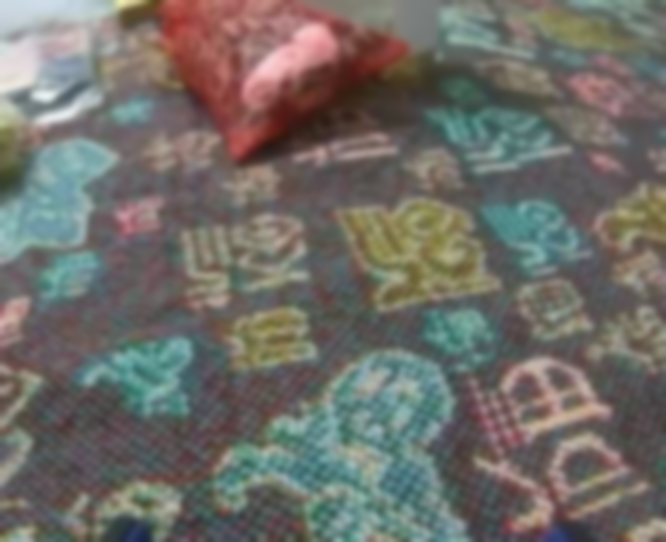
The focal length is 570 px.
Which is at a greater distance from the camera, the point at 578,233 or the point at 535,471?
the point at 578,233
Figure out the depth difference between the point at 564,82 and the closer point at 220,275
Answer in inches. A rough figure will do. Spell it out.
five inches
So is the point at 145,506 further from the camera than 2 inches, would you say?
yes
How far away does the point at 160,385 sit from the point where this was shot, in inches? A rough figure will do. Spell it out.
six inches
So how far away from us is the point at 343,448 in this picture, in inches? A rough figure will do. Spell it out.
five inches
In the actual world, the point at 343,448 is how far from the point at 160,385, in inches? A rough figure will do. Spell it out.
two inches
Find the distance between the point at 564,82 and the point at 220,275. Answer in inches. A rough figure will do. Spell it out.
nine inches
